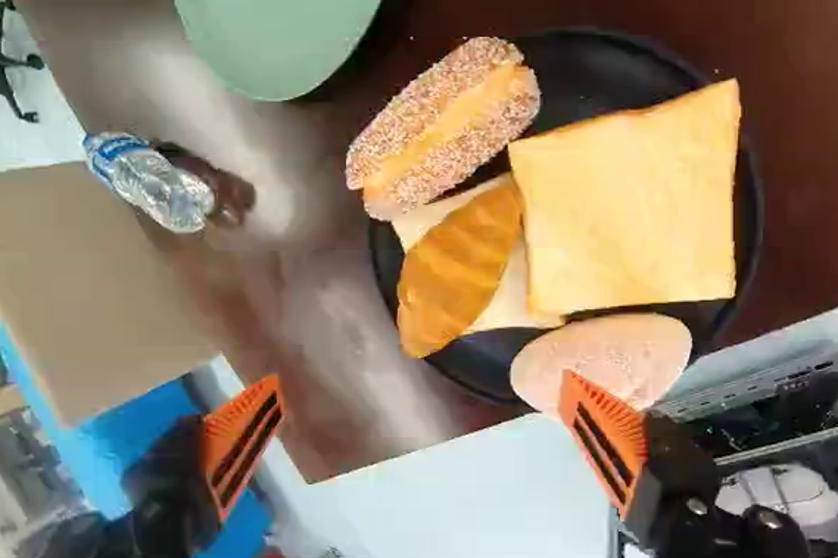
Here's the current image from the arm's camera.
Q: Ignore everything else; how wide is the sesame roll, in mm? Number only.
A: 61
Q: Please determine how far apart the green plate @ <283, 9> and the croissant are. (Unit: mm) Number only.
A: 263
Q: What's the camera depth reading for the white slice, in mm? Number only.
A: 250
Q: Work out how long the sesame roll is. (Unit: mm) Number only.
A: 119
